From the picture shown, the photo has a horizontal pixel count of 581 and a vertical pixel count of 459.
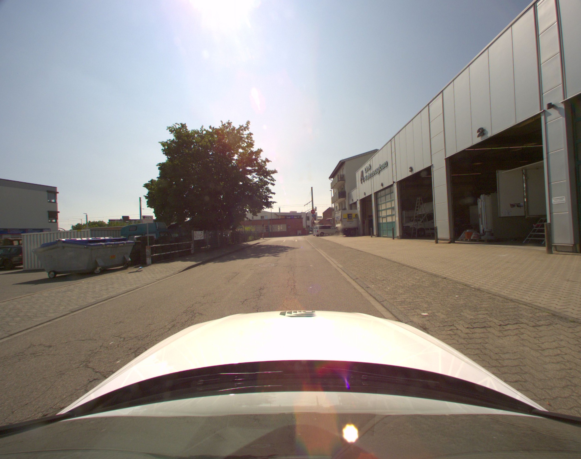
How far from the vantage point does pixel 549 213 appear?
7332 millimetres

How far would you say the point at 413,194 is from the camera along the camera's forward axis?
29.7 meters

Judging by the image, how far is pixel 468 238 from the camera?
12901 mm

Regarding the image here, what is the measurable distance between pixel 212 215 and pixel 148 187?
7.68m

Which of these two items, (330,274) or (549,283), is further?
(330,274)

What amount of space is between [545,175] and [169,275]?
14.0 metres

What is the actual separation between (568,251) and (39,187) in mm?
59693

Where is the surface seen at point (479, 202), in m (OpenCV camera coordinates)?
(10.95, -1.50, 12.91)

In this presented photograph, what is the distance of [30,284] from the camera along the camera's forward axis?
7423mm

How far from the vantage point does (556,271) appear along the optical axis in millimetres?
5099

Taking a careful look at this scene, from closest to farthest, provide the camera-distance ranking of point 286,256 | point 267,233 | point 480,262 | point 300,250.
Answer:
point 480,262 → point 286,256 → point 300,250 → point 267,233

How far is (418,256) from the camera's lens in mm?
8795

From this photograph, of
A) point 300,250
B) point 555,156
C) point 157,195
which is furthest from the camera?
point 157,195

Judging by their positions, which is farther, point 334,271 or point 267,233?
point 267,233

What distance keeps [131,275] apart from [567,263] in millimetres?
13558

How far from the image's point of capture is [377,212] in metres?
23.4

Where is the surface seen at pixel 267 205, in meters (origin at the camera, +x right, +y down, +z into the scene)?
(-2.87, -2.37, 23.23)

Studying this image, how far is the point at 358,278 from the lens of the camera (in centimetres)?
651

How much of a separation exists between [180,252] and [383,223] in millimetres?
18257

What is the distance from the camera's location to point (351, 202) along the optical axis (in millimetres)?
33188

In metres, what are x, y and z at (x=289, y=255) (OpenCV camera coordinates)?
(-0.29, 1.59, 12.91)

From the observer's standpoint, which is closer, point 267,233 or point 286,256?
point 286,256

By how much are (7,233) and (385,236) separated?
53.0 m
